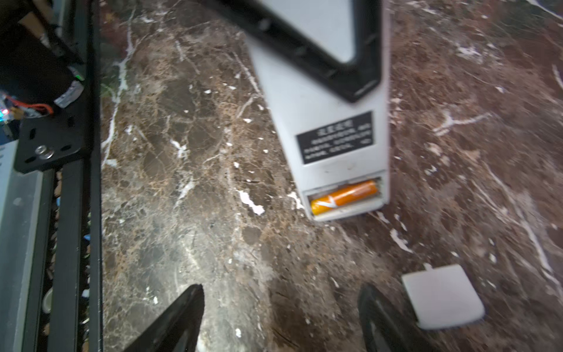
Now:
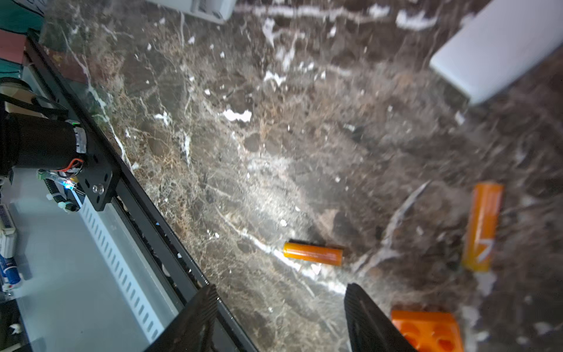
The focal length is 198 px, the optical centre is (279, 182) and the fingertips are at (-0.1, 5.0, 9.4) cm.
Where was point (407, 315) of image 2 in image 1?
out of view
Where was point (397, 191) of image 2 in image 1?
out of view
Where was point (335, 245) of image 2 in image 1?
out of view
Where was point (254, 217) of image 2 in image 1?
[211, 306]
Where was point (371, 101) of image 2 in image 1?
[357, 274]
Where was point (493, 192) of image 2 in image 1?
out of view
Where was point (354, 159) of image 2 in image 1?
[328, 312]
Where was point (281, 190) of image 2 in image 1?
[253, 297]
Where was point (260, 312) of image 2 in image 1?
out of view
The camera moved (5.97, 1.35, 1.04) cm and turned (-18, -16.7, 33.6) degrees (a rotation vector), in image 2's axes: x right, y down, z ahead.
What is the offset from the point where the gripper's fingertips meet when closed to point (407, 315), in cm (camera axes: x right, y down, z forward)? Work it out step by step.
Match in image 1: out of view, so can't triangulate
Depth ≈ 11.9 cm
Right of the camera ≈ 7.7 cm
Down from the camera ≈ 7.5 cm
From the fingertips = (right, down, depth) - fingertips = (7.7, 7.5, 11.9) - (-0.1, 5.0, 9.4) = (7.8, 2.5, 2.5) cm
Between the fingers? no
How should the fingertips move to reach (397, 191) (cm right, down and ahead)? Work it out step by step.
Match in image 1: out of view, so can't triangulate
Depth ≈ 12.3 cm
Right of the camera = (x - centre x) * depth / focal length = (397 - 279) * 12.3 / 198 = 7.3 cm
Down from the camera = (y - centre y) * depth / focal length = (191 - 182) * 12.3 / 198 = 0.6 cm
From the fingertips = (right, down, depth) - fingertips = (7.3, 0.6, 12.3) - (-0.1, 5.0, 9.4) = (7.4, -4.4, 2.9) cm
Between the fingers? no
